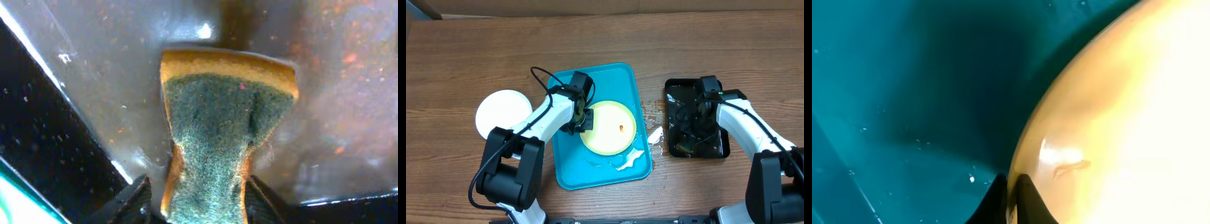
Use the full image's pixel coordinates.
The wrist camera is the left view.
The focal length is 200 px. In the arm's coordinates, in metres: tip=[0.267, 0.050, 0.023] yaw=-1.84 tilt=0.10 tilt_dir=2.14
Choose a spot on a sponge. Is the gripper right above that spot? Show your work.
Sponge: at (227, 118)
Where the gripper would land: (199, 151)
Gap right in the picture ≈ 0.012 m
Gap up in the picture ≈ 0.035 m
Picture right, in the arm's axes = (cos(yaw), sin(yaw)) = (cos(-1.84), sin(-1.84)) = (-0.266, -0.964)
Picture up, in the arm's axes = (-sin(yaw), cos(yaw)) = (0.964, -0.266)
Move = gap right × picture right + gap up × picture up = 0.012 × (-0.266, -0.964) + 0.035 × (0.964, -0.266) = (0.031, -0.021) m
Target = tip + move = (0.267, 0.050) + (0.031, -0.021) = (0.298, 0.029) m
Distance to move = √(0.031² + (-0.021)²) = 0.037 m
Lined up (within 0.02 m)? 0.037 ≥ 0.02, so no
